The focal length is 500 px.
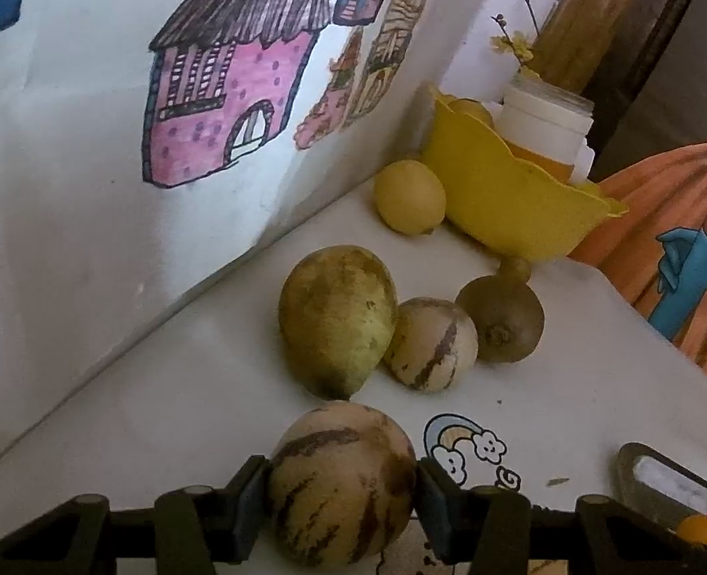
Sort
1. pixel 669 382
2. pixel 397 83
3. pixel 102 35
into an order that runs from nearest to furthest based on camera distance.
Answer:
pixel 102 35 → pixel 397 83 → pixel 669 382

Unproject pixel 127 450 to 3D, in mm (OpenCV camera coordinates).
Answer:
(-73, 51, 143)

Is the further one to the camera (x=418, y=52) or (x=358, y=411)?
(x=418, y=52)

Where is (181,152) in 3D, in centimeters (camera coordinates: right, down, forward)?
(-4.9, -4.0, 13.5)

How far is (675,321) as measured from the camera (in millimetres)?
750

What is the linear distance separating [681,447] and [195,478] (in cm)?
37.3

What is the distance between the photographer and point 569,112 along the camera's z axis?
38.0cm

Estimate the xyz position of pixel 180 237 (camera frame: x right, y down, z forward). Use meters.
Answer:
(-0.056, -0.017, 0.155)

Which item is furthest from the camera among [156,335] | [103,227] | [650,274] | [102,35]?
[650,274]

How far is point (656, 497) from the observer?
25.7 centimetres

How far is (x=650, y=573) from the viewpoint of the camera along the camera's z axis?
0.057 m

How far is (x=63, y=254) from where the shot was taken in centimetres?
10.4

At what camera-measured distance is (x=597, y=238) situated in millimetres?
754

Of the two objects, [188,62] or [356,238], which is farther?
[356,238]

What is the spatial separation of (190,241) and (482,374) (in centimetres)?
18.9

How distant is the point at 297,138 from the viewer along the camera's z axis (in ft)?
0.640

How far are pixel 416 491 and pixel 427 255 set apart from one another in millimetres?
254

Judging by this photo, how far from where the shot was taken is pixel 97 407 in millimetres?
150

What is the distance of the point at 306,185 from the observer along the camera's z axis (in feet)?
0.823

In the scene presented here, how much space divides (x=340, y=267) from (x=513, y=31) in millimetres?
416

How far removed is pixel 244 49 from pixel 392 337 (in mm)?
145

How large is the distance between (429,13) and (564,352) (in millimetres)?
261

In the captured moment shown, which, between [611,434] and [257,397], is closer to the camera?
[257,397]
